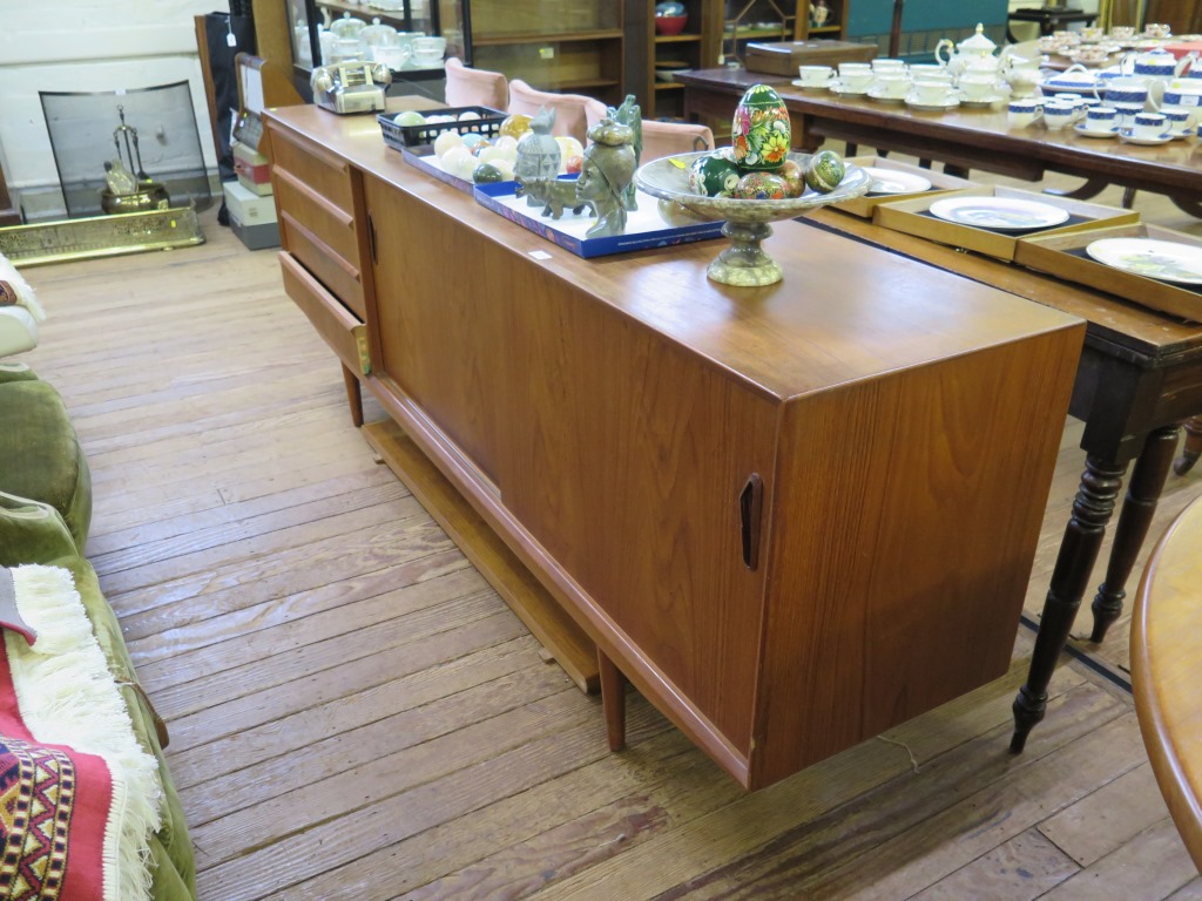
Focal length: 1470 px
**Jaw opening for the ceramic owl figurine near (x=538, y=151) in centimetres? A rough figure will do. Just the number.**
8

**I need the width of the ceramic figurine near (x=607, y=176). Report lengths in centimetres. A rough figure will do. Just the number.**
9

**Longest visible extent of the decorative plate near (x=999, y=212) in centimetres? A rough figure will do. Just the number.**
27

